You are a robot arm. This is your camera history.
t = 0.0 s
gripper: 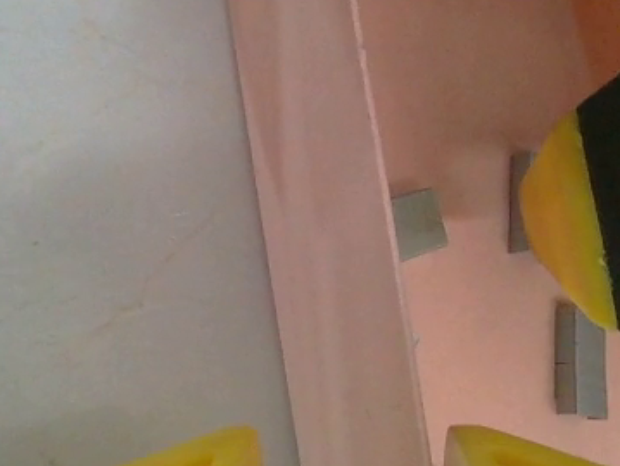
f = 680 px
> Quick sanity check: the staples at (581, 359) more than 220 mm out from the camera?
No.
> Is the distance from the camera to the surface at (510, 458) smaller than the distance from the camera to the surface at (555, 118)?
Yes.
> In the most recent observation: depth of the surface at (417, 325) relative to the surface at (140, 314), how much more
by 31 mm
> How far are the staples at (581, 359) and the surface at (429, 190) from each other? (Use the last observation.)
59 mm
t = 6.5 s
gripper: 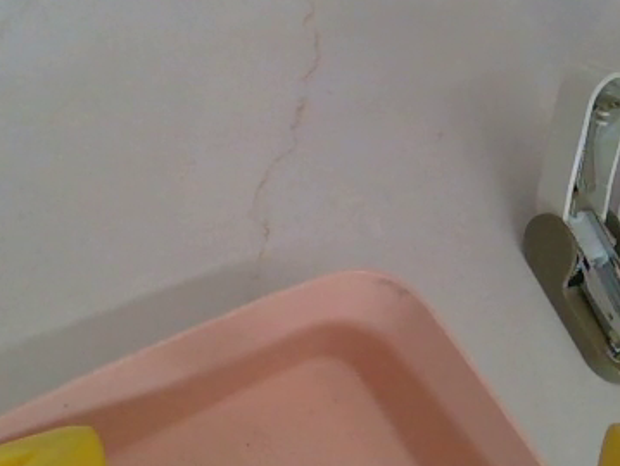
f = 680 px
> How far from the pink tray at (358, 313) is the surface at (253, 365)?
roughly 34 mm
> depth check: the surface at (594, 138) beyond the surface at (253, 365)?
Yes.
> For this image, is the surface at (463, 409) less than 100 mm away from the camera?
No.
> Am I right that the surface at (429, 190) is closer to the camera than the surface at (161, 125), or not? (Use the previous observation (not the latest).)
No.
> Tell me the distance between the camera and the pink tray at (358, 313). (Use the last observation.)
Around 204 mm.
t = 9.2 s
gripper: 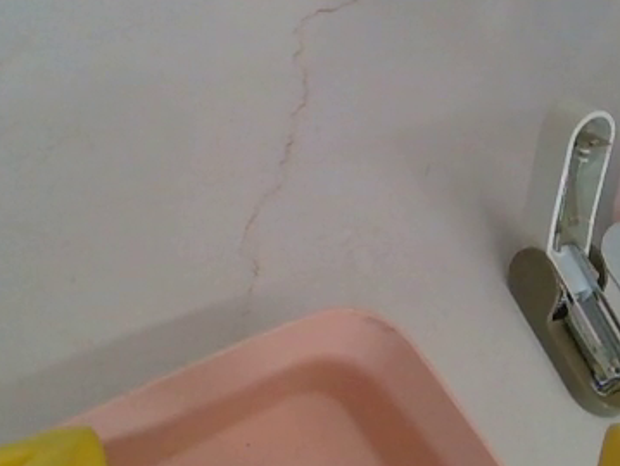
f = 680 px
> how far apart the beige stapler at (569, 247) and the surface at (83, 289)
Roughly 171 mm in a straight line.
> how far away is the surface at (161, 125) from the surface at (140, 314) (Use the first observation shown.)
They're about 32 mm apart.
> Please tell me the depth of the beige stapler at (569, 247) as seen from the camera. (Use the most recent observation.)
That's 249 mm.
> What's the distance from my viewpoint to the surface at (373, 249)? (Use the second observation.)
Roughly 245 mm.
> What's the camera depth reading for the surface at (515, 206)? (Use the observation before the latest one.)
I'd estimate 274 mm.
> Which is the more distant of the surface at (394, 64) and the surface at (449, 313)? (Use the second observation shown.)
That's the surface at (394, 64).
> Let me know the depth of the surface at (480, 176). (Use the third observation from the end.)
The camera is 160 mm from the surface at (480, 176).
